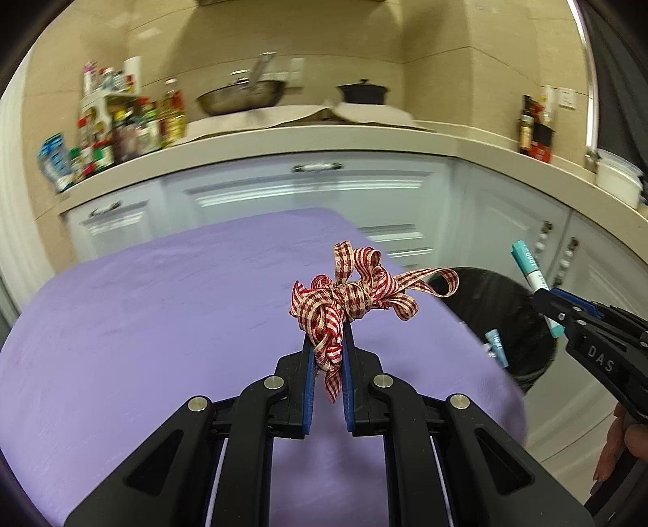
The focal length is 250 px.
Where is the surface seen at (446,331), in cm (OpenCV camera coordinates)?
(12.1, 6.0, 22.8)

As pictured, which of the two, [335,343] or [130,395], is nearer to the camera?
[335,343]

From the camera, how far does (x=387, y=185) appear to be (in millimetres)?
634

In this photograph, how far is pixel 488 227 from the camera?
1.829 ft

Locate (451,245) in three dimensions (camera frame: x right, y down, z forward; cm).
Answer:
(40.3, -8.8, 73.5)

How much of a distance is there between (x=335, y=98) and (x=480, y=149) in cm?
73.6

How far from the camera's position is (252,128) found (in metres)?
0.509

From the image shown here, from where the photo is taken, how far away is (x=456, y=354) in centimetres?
20.3

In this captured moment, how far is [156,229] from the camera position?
1.779ft

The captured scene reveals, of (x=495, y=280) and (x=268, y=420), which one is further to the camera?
(x=495, y=280)

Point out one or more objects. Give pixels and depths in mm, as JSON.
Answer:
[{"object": "purple table", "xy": [162, 324], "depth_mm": 234}]

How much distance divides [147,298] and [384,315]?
30.3 centimetres

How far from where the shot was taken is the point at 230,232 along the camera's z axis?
0.426 meters

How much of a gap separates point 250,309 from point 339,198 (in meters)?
0.450

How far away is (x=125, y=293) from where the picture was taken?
0.279 m

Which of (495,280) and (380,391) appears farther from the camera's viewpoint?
(495,280)

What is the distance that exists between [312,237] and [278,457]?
1.055 feet

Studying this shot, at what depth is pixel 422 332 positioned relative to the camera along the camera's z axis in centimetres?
22.8
